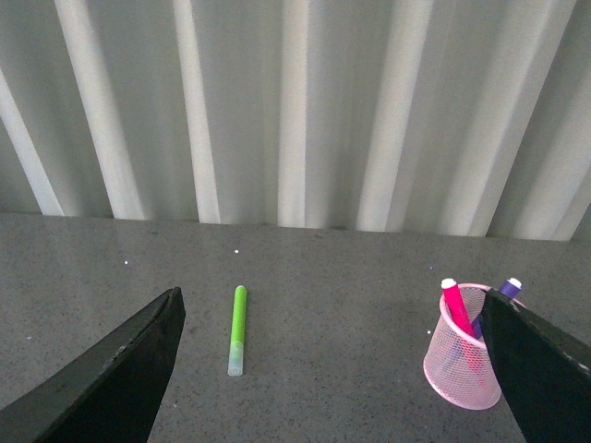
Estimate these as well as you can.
- Are the camera and pixel (x=146, y=292) separated by more than 300 millimetres? (Y/N)
- Y
- Is the separation between pixel (x=90, y=43) and the camera under 650 millimetres? (Y/N)
- Y
- Tell me how far it is between pixel (x=501, y=39) and pixel (x=131, y=85).
- 542 millimetres
- How far from the camera would you say pixel (x=561, y=307) is?
- 518 millimetres
- Hey, which is nearer the camera, pixel (x=501, y=39) or pixel (x=419, y=361)?
- pixel (x=419, y=361)
- distance camera pixel (x=161, y=53)
- 550 millimetres
- How much distance separates the camera from pixel (x=131, y=85)?
- 559 millimetres
- how far is pixel (x=146, y=292) from pixel (x=419, y=361) in real life
- 367 millimetres
